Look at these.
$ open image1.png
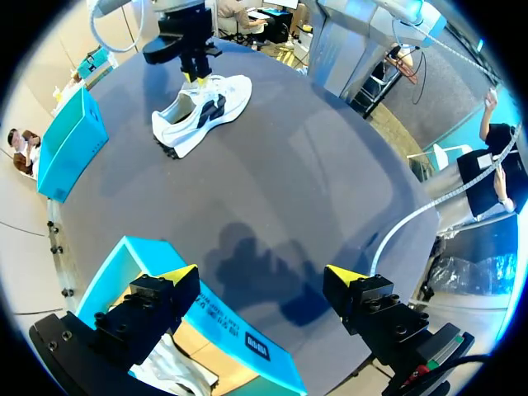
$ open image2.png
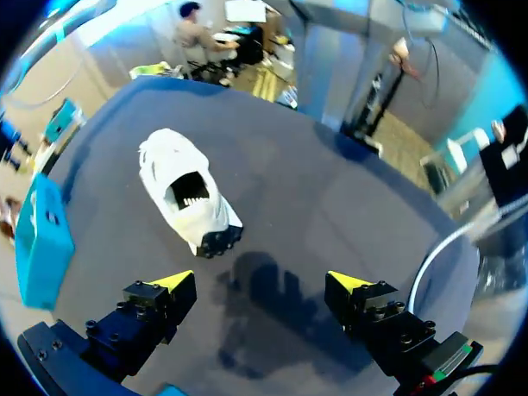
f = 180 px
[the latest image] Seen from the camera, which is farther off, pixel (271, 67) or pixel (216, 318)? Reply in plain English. The more distant is pixel (271, 67).
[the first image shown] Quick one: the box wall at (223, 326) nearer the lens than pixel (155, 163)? yes
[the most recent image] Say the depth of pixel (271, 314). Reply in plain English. I'd say 23.5 cm.
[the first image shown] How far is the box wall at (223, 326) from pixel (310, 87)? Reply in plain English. About 65.8 cm apart.
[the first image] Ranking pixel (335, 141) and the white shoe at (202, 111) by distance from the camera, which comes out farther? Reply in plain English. Pixel (335, 141) is further away.
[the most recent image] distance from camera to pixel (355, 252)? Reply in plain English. It's about 27.4 cm away.
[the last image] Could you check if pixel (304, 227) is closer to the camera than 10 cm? no
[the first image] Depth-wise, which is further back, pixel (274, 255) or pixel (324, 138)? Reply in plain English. Farther: pixel (324, 138)
